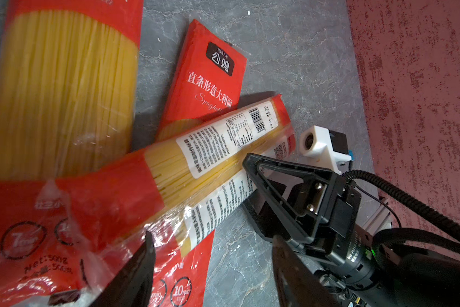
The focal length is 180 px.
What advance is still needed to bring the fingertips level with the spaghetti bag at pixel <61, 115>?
2.3 inches
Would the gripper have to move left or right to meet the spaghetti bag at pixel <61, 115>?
Left
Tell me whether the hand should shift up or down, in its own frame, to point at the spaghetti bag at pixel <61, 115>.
Up
